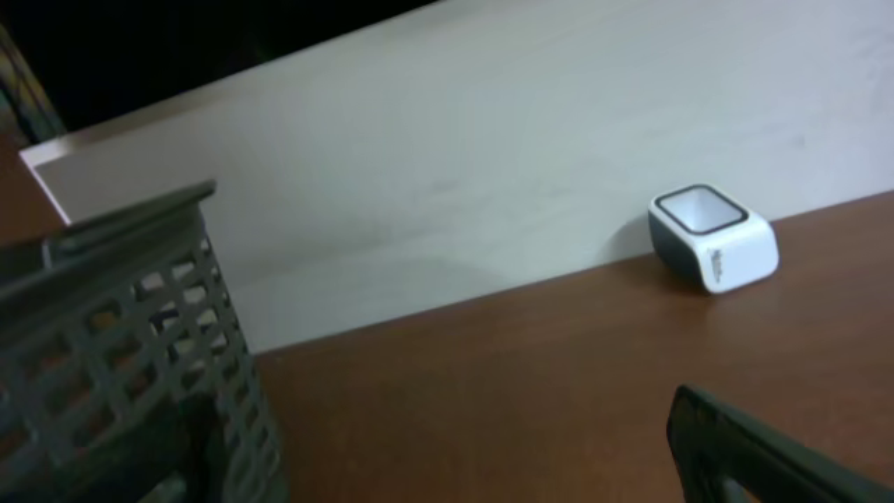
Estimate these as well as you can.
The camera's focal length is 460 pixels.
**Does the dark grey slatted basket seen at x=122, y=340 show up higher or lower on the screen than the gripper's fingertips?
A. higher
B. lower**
A

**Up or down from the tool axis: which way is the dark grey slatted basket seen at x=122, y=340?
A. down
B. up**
A

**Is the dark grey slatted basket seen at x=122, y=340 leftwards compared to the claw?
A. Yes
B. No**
A

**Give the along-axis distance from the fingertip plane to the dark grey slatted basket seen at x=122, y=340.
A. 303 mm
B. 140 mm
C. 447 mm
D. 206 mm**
B

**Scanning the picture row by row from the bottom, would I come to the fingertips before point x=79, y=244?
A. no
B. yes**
B

